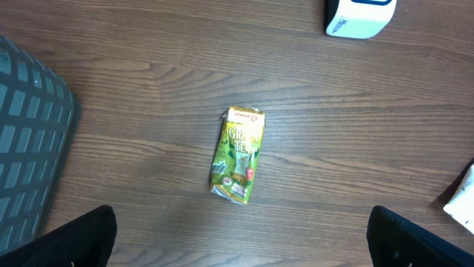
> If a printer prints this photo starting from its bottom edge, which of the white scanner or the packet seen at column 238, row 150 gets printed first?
the packet
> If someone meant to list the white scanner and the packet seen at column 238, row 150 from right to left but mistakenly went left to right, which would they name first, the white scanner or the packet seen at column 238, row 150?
the packet
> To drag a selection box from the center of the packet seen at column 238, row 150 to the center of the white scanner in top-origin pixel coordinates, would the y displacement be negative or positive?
negative
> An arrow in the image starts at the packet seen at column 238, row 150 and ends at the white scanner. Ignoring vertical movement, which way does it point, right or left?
right
